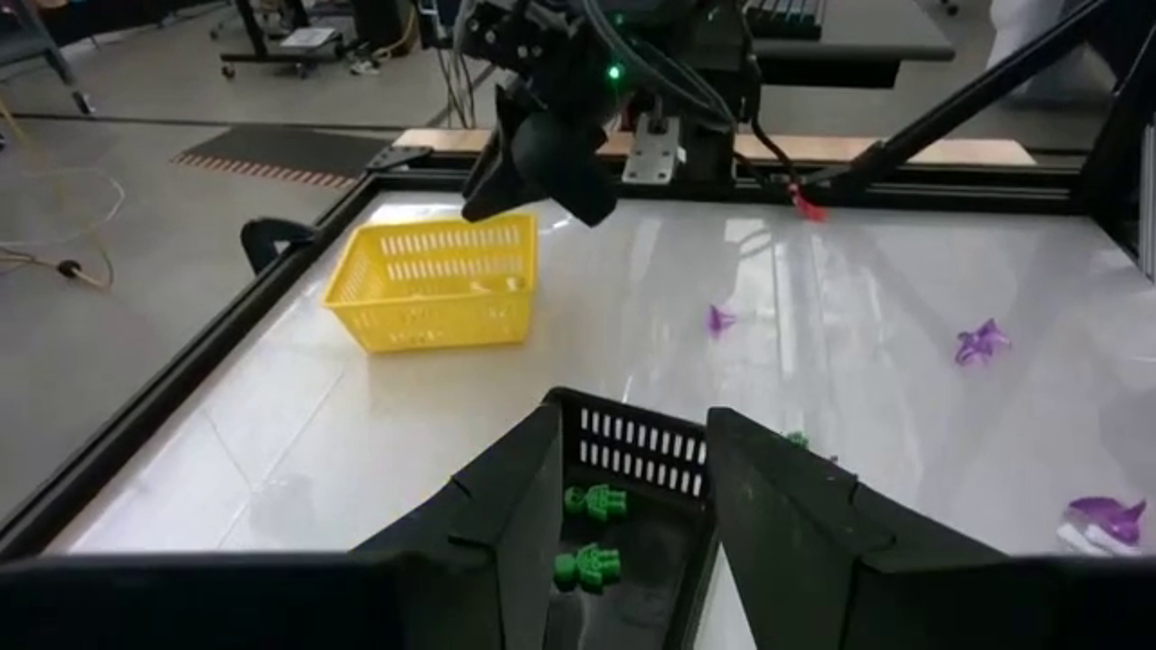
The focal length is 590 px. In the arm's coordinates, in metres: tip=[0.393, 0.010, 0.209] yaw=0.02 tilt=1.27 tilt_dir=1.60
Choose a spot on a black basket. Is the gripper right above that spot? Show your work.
Black basket: at (622, 448)
Where the gripper would land: below the image
Error right in the image ≈ 0.005 m
Error up in the image ≈ 0.150 m
Image right, in the arm's axes = (cos(yaw), sin(yaw)) = (cos(0.02), sin(0.02)) = (1.000, 0.020)
Image up, in the arm's axes = (-sin(yaw), cos(yaw)) = (-0.020, 1.000)
Move = error right × image right + error up × image up = 0.005 × (1.000, 0.020) + 0.150 × (-0.020, 1.000) = (0.002, 0.150) m
New position = tip + move = (0.393, 0.010) + (0.002, 0.150) = (0.395, 0.160) m
Distance to move = √(0.002² + 0.150²) = 0.150 m
Lined up (within 0.02 m)? 0.150 ≥ 0.02, so no
